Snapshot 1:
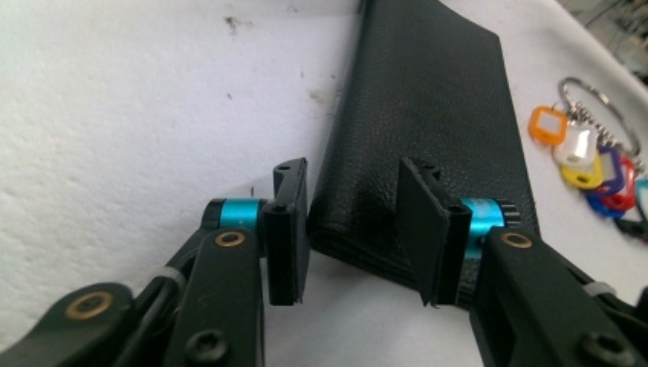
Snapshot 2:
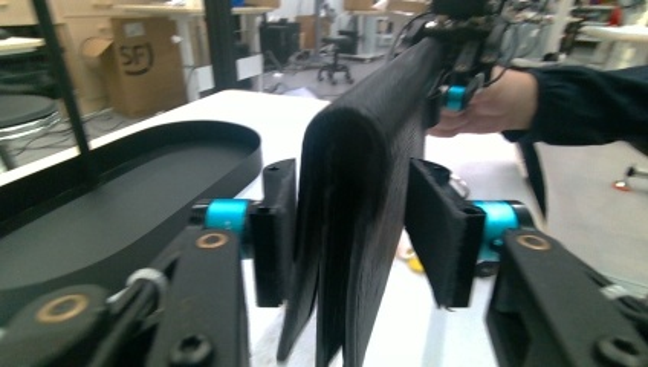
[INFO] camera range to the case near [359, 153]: 78 mm
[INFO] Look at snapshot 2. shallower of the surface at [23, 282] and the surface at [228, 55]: The surface at [23, 282]
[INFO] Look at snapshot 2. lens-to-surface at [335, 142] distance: 79 mm
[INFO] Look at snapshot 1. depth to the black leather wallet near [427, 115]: 151 mm
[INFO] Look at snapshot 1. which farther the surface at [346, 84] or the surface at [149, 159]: The surface at [346, 84]
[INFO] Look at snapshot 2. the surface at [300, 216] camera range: 88 mm
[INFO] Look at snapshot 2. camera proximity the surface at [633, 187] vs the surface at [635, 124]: The surface at [635, 124]
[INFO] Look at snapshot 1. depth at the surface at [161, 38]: 124 mm
